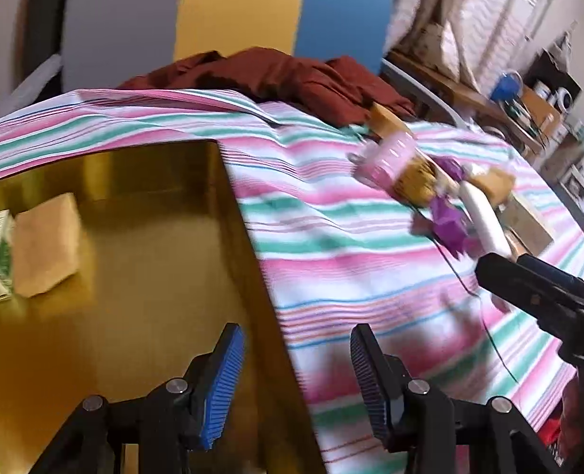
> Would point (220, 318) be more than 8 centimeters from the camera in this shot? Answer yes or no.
Yes.
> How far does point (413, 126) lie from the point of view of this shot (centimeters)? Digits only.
48.8
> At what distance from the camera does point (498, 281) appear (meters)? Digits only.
0.108
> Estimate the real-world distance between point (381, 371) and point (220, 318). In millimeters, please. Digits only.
129
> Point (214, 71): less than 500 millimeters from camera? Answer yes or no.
Yes.
